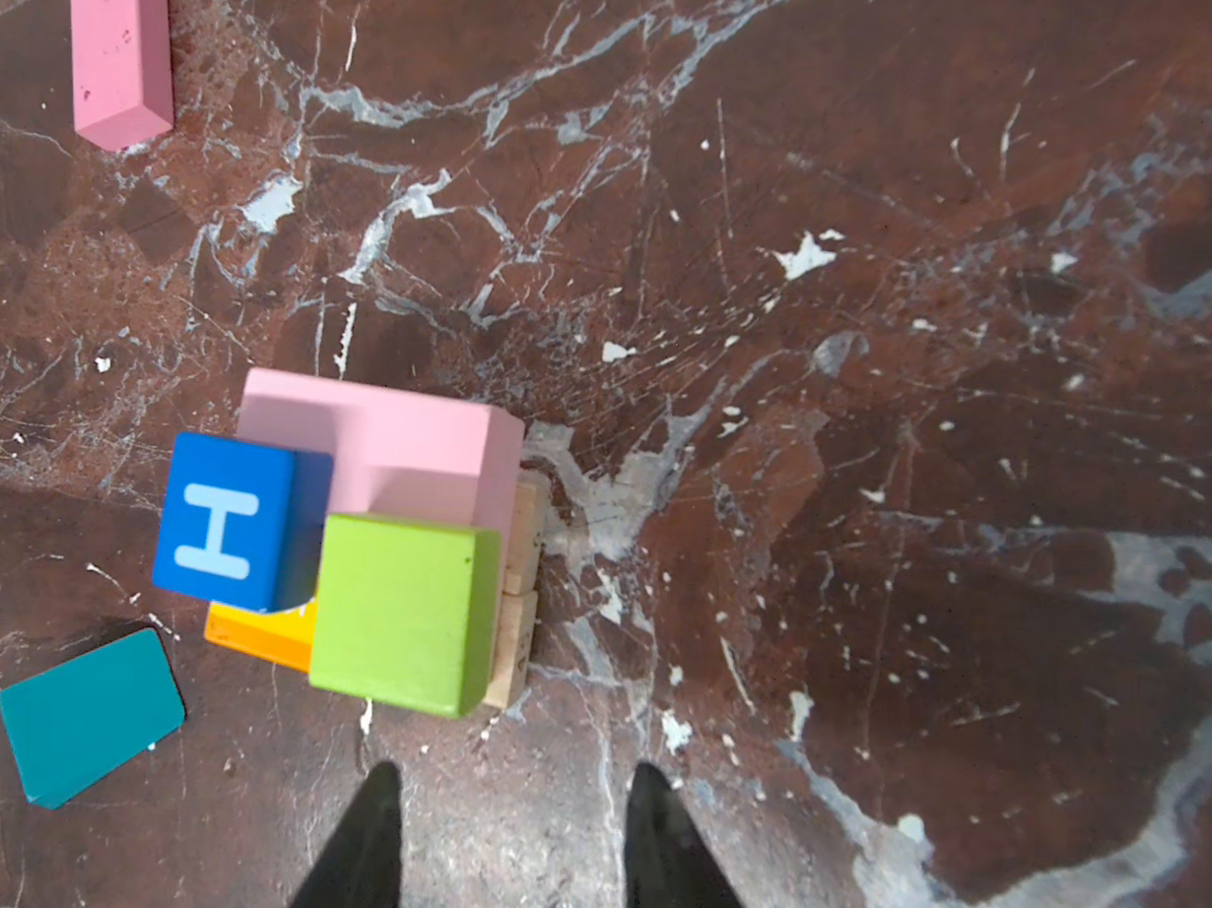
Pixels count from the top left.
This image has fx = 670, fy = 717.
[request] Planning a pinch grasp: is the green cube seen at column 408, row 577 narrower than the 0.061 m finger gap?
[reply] yes
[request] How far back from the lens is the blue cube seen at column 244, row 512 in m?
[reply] 0.131 m
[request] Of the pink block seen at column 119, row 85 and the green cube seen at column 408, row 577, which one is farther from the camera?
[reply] the pink block
